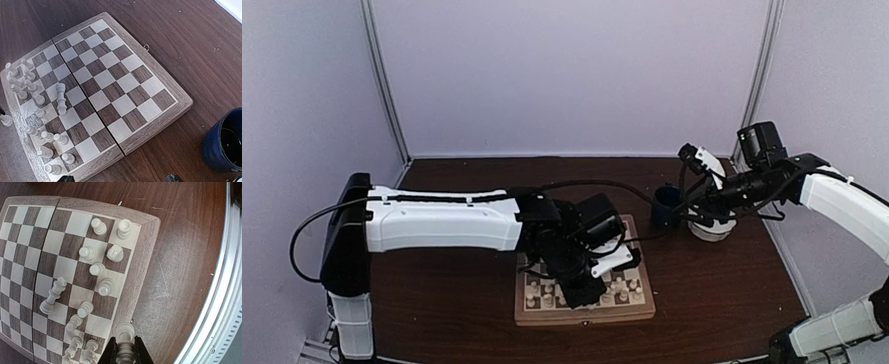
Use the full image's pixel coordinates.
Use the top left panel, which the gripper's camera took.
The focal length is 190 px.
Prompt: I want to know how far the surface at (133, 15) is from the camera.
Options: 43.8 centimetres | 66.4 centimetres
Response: 43.8 centimetres

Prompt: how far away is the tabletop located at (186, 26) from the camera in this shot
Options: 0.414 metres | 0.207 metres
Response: 0.414 metres

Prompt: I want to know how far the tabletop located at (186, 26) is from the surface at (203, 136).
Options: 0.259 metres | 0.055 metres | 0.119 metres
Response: 0.259 metres

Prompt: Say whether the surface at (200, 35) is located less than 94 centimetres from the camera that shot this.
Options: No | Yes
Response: Yes

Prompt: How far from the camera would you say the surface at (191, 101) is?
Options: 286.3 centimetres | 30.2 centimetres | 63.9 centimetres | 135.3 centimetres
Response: 30.2 centimetres

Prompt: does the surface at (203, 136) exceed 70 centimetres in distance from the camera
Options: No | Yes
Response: No

